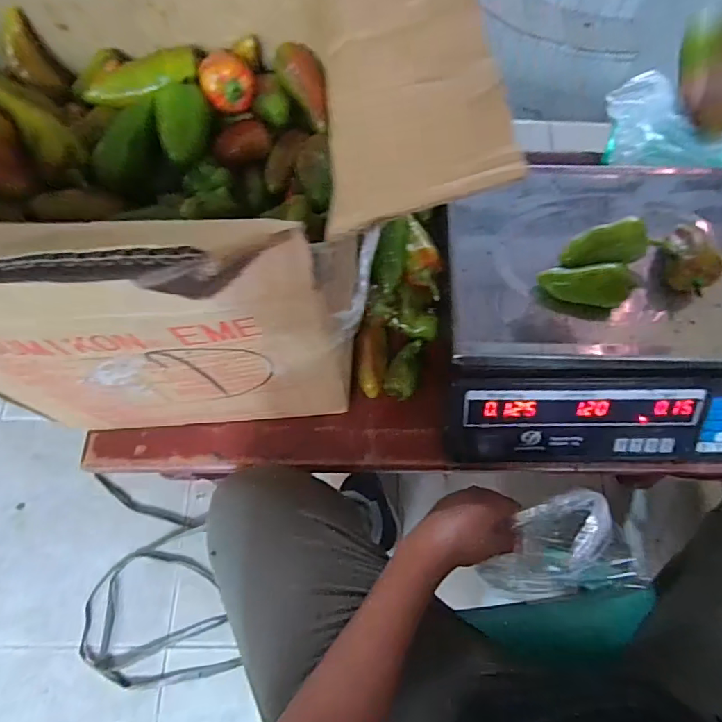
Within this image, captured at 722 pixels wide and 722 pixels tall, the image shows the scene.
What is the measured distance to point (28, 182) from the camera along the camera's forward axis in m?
0.411

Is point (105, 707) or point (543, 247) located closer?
point (543, 247)

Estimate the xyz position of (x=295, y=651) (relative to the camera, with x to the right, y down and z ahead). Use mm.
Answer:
(-54, 244, 405)

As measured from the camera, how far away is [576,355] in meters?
0.456

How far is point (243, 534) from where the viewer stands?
1.424 ft

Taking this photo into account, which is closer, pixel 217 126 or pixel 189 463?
pixel 217 126

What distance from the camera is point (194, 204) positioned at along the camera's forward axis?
38.5 centimetres

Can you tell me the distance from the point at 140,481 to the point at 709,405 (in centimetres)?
87.6

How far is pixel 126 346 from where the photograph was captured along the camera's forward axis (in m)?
0.342

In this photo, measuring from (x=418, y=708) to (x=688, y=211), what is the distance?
1.720 feet

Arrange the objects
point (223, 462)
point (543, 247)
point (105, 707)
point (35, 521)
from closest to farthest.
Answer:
point (543, 247)
point (223, 462)
point (105, 707)
point (35, 521)

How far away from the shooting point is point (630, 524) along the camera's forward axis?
874 mm

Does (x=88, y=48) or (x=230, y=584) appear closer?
(x=230, y=584)

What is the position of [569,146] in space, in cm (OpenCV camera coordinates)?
(48.1, -48.9, 109.6)

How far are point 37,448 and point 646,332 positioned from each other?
1.065m

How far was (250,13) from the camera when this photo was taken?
1.514 ft

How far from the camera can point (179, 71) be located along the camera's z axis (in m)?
0.468

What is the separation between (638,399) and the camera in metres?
0.468

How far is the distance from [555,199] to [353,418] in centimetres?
32.2

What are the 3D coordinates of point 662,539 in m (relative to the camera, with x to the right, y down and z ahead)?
(0.572, 0.338, 0.875)

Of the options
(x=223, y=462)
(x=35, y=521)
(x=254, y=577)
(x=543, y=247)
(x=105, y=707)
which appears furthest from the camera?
(x=35, y=521)

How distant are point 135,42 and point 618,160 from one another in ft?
1.706

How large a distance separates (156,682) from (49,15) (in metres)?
0.923
